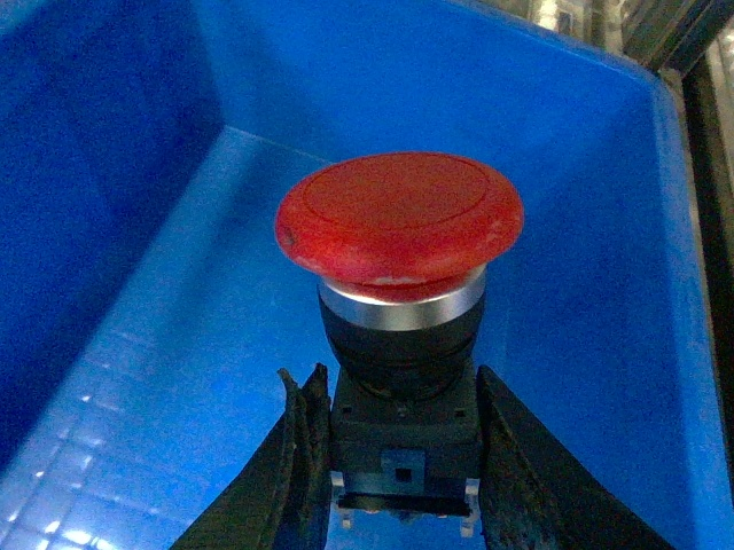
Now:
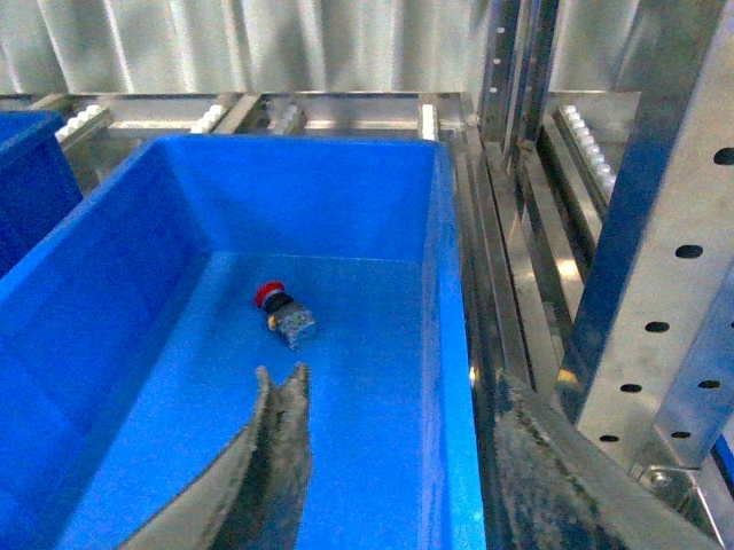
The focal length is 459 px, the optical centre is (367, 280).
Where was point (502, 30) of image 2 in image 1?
out of view
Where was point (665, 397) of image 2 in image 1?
out of view
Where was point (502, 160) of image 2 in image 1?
hidden
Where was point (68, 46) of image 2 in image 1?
out of view
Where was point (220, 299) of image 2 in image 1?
[227, 212]
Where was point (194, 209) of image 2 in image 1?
[210, 50]
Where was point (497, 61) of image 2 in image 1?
out of view
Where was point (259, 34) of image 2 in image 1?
out of view
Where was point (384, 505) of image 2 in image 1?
out of view
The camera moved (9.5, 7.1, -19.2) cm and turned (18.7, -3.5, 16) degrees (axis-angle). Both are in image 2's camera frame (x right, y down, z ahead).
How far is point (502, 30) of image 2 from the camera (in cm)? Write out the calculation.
In image 1: out of view, so can't triangulate
Depth ≈ 79.6 cm
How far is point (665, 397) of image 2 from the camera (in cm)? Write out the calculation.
In image 1: out of view, so can't triangulate
Depth ≈ 27.7 cm
